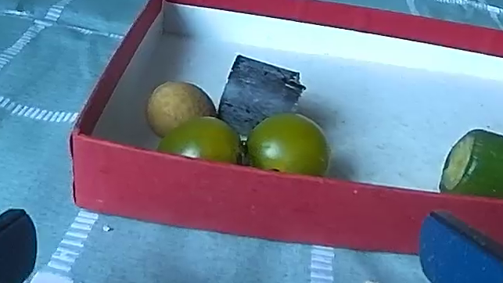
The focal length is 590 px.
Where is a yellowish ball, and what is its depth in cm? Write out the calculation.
Location: (160, 109)
Edge pixels: (146, 117), (204, 92)
Size in the image = √((204 − 146)² + (117 − 92)²) = 63 px
Actual size ≈ 2.7 cm
Depth = focal length × actual size ÷ size in the image = 590 × 2.7 ÷ 63 = 25.3 cm
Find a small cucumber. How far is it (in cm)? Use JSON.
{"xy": [490, 165], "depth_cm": 22.8}
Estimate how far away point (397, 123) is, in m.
0.30
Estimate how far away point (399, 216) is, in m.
0.20
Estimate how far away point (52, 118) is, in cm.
27.3
